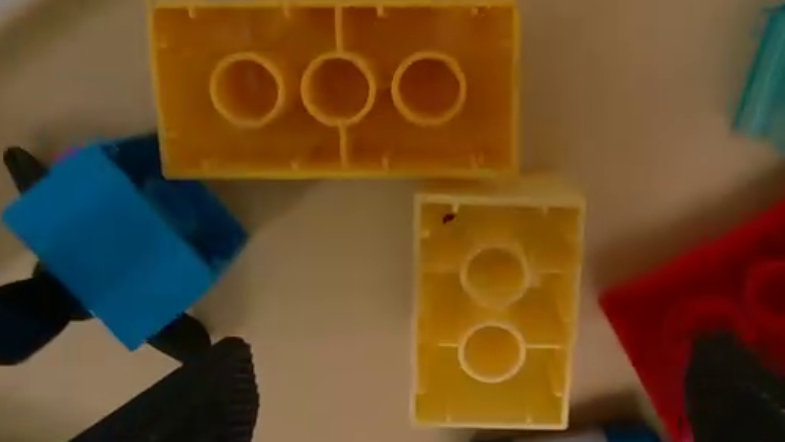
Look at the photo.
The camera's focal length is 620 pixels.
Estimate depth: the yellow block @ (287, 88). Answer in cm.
11.3

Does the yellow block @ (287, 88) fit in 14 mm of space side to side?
No.

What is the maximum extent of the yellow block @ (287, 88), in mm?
67

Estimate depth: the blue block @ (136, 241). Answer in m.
0.109

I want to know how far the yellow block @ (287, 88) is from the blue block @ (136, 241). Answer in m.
0.038

